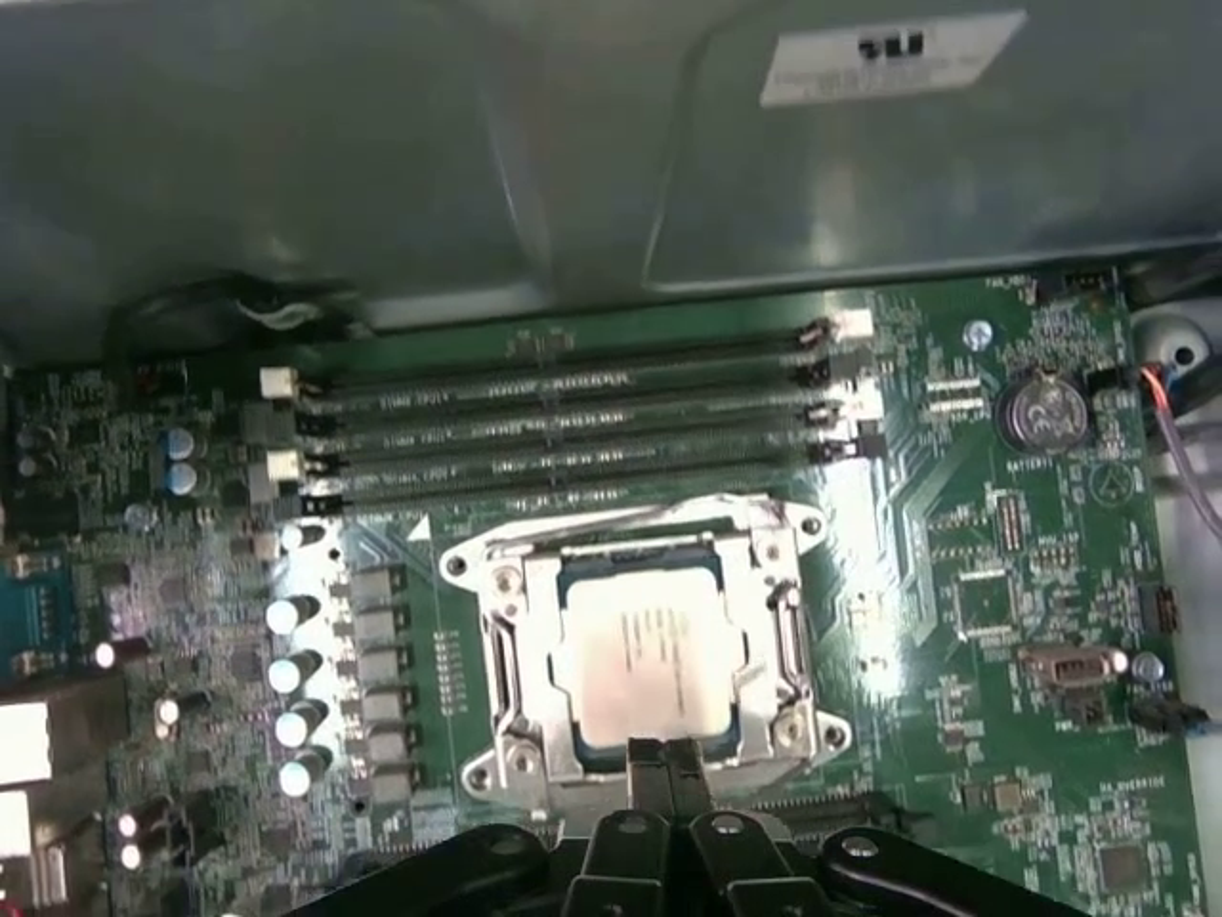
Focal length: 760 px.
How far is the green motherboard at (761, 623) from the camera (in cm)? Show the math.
Actual size ~ 27.7 cm
Endpoints: (124, 675), (1169, 590)
Size in the image = sqrt((1169 - 124)**2 + (675 - 590)**2) = 1048 px
Depth = focal length * actual size / size in the image = 760 * 27.7 / 1048 = 20.1 cm
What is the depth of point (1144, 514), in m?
0.205
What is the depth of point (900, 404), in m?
0.204
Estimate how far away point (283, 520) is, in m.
0.181
